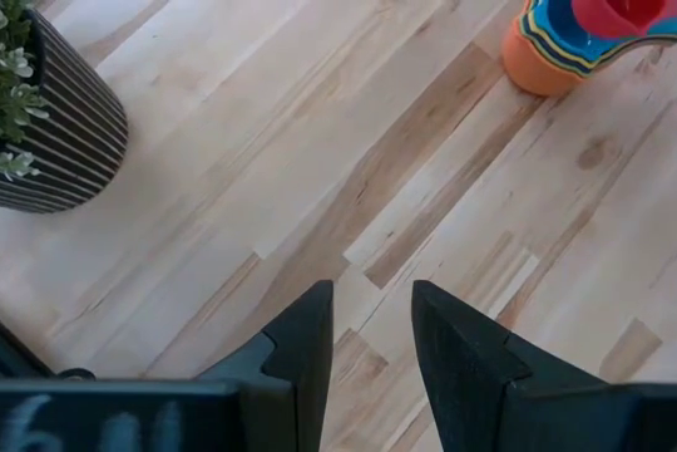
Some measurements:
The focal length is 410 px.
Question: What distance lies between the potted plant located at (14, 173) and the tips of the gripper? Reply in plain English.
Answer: Distance from the claw tips to the potted plant located at (14, 173) is estimated at 20.4 cm.

